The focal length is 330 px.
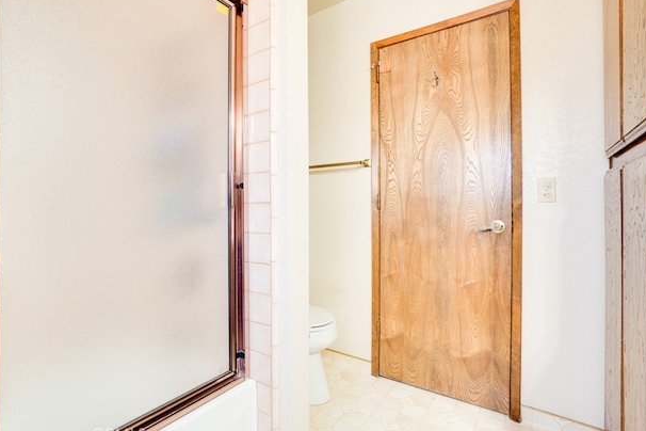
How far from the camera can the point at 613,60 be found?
1.23 meters

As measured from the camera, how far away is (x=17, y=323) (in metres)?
0.66

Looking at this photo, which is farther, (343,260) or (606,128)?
(343,260)

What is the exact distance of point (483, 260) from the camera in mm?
1681

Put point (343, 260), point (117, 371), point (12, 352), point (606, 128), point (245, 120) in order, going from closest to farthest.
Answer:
point (12, 352) → point (117, 371) → point (245, 120) → point (606, 128) → point (343, 260)

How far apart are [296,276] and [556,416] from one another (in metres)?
1.40

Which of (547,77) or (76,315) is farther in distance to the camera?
(547,77)

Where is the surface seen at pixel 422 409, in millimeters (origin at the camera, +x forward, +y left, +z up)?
(1684, -503, -978)

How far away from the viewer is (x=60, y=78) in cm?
72

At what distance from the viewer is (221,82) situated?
3.43ft

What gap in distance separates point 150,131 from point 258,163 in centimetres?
33

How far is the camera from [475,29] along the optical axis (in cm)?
169

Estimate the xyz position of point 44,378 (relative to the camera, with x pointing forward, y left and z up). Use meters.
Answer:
(0.69, 0.59, -0.34)

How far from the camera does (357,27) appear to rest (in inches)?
81.0

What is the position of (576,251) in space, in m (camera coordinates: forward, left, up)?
(1.47, -1.11, -0.16)

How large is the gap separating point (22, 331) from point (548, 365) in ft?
6.26

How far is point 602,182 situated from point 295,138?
1.31 meters

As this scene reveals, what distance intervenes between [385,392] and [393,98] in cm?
164

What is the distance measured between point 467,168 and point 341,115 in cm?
84

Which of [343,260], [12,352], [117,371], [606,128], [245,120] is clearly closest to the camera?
[12,352]

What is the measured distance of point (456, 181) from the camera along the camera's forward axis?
1.74 metres

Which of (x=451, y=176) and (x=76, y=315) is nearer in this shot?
(x=76, y=315)

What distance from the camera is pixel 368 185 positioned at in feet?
6.63
